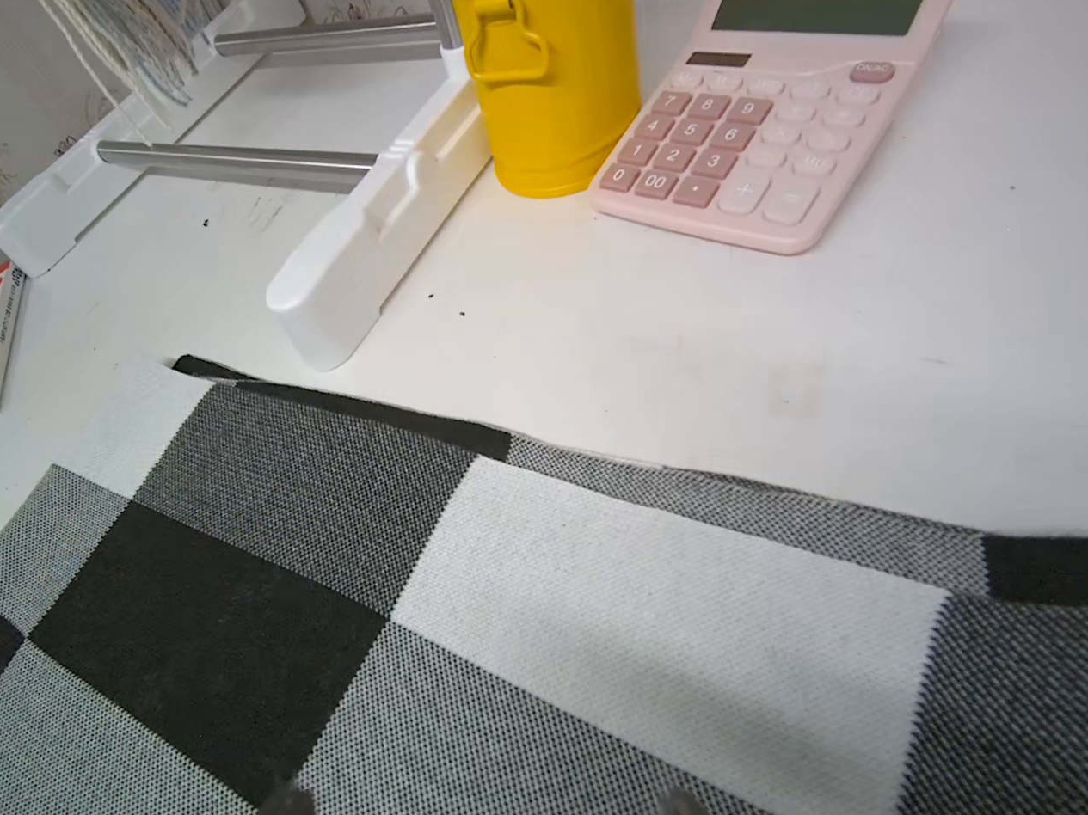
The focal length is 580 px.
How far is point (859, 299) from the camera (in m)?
0.24
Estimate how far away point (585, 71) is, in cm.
28.6
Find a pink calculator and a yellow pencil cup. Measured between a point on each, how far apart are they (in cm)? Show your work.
Pink calculator: pixel (737, 162), depth ≈ 27.9 cm
Yellow pencil cup: pixel (548, 33), depth ≈ 27.1 cm
Offset across the image ≈ 10.6 cm
Depth offset = 27.9 - 27.1 = 0.8 cm
Distance = sqrt(offset across the image^2 + depth offset^2) = sqrt(10.6^2 + 0.8^2) = 10.6 cm
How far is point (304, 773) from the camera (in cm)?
20.4
